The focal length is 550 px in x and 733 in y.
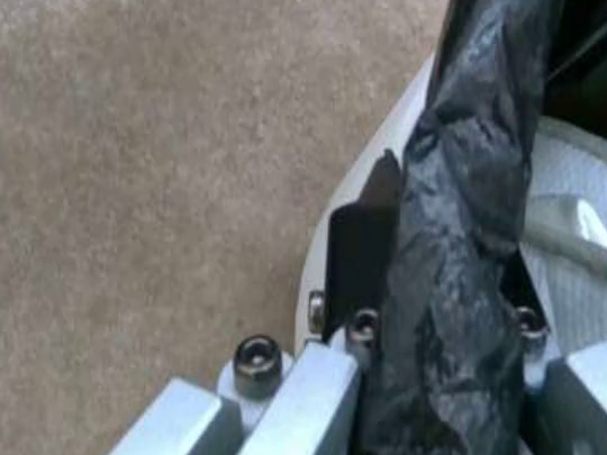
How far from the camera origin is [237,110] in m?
0.437

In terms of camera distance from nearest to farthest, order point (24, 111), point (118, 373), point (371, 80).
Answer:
point (118, 373) < point (24, 111) < point (371, 80)

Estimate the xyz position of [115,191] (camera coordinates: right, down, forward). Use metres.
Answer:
(-0.133, -0.020, 0.408)

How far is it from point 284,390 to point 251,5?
1.345 ft

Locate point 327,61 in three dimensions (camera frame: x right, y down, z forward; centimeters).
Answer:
(2.1, -10.6, 46.0)

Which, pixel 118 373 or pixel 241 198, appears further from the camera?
pixel 241 198

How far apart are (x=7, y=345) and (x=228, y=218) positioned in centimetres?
15.2

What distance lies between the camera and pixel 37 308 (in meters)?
0.380

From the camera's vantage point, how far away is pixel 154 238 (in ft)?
1.318

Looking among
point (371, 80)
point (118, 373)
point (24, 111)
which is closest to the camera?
point (118, 373)

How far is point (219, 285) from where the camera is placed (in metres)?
0.398

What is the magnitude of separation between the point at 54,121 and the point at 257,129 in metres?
0.146

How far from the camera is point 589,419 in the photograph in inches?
3.26

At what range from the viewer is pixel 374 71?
18.22 inches

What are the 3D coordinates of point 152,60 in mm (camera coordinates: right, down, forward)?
(-117, -99, 440)

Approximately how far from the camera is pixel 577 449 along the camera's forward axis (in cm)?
8.7

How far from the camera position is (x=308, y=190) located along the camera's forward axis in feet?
1.395

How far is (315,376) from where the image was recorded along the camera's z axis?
93 millimetres

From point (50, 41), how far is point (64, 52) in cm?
1.3

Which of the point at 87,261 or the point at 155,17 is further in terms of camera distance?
the point at 155,17

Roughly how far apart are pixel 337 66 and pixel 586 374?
0.394 m
